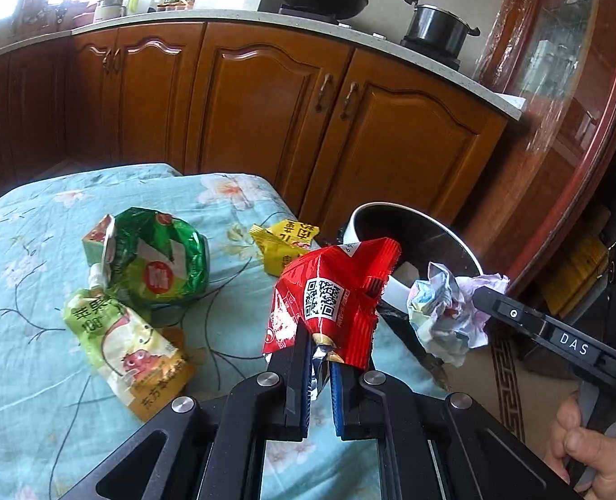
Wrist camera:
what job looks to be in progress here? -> Empty wrappers and crumpled trash are being picked up with grippers, probably to go in the bin.
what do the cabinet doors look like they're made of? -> brown wood
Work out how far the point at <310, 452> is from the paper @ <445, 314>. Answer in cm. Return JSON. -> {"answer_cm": 13.6}
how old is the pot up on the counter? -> can't tell from a photo
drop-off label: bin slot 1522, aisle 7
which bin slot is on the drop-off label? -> slot 1522
